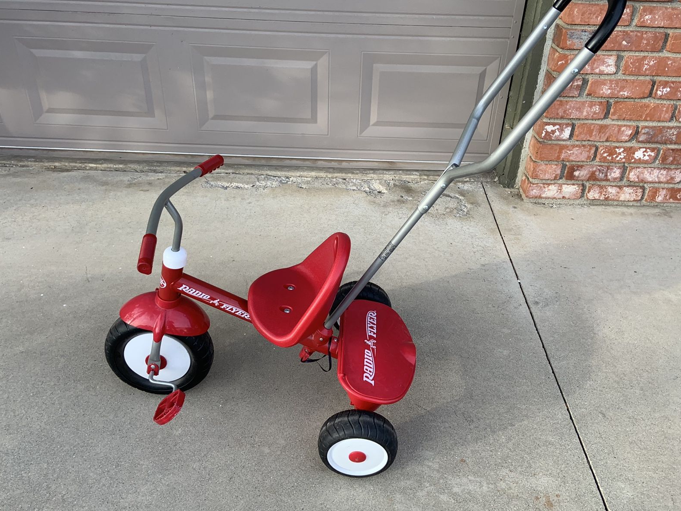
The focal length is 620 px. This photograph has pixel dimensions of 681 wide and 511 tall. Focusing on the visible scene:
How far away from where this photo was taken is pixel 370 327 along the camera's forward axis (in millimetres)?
2081

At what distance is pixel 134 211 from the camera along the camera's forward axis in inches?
125

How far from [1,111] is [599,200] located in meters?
3.34

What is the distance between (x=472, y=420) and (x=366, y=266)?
0.90 metres

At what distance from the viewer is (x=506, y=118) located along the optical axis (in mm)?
3411

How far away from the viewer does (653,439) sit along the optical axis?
2.06 metres

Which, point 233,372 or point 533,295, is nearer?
point 233,372

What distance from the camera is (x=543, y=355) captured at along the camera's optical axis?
2.39m

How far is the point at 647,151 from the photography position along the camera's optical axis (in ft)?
10.4

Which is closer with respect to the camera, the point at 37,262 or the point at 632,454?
the point at 632,454

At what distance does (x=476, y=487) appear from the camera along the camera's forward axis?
6.23 feet

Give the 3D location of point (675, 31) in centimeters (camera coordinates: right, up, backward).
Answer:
(157, 105, -284)

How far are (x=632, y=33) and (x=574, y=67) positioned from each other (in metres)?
1.70

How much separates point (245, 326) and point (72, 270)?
857 mm

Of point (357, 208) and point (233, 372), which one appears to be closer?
point (233, 372)

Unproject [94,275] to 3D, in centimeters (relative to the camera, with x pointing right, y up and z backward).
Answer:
(-107, -8, -271)

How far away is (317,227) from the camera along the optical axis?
310 centimetres

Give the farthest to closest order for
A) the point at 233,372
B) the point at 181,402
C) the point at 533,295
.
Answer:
the point at 533,295
the point at 233,372
the point at 181,402

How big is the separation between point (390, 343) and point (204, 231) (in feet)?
4.45

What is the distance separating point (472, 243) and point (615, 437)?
3.95 feet

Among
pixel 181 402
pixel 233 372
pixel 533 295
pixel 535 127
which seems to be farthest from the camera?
pixel 535 127

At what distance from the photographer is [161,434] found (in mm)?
2024

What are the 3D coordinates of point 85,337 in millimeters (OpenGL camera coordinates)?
(-972, -313, -2386)
